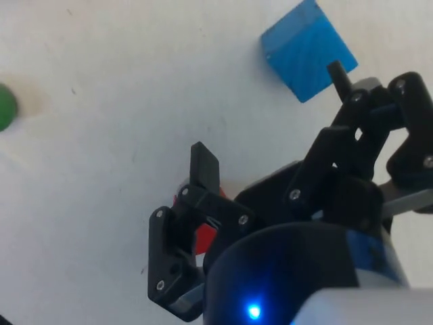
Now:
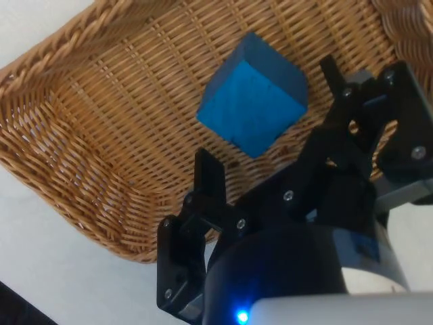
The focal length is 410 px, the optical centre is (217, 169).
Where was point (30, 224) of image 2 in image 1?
out of view
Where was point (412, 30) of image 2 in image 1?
out of view
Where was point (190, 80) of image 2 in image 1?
out of view
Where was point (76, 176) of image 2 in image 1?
out of view
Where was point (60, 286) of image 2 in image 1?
out of view
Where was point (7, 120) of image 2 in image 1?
out of view
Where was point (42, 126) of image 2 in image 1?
out of view
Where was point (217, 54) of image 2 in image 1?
out of view
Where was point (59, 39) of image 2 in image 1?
out of view
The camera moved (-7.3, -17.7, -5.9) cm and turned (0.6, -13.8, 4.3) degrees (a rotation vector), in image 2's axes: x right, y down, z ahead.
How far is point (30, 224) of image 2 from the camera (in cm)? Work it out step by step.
Match in image 1: out of view, so can't triangulate
Estimated depth ≈ 44.1 cm
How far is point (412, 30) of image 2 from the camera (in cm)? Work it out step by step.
Match in image 1: out of view, so can't triangulate
Estimated depth ≈ 23.0 cm
